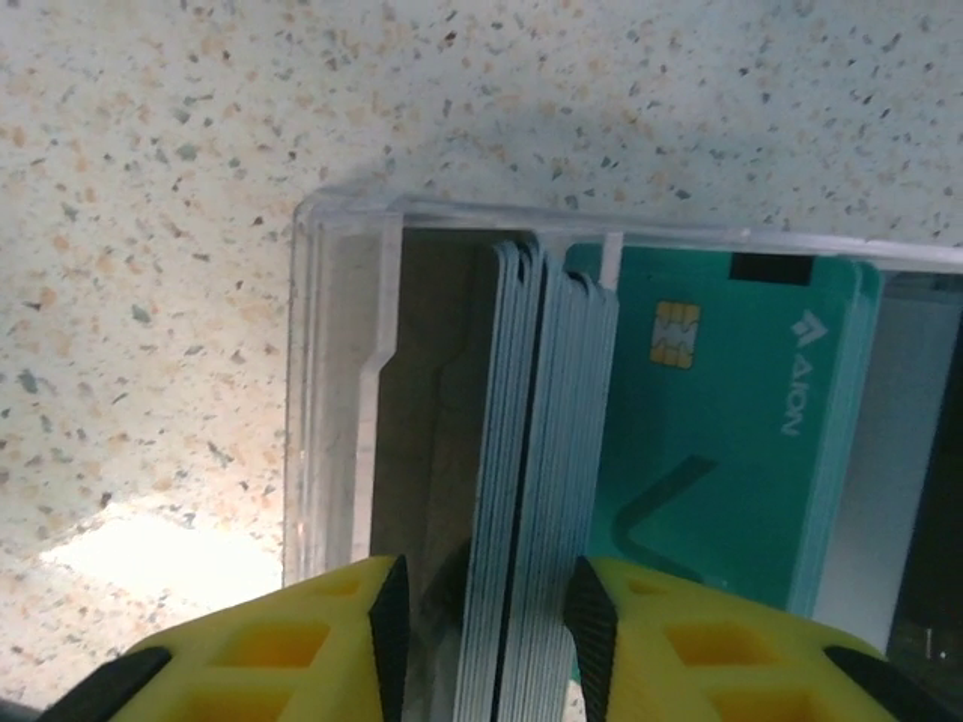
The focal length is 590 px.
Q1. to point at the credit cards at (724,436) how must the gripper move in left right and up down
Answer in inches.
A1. 1.4 to the right; 0.9 up

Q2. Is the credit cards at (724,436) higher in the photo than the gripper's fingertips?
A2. yes

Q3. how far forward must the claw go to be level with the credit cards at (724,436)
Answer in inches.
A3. 0.4

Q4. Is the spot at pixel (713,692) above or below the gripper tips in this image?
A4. below

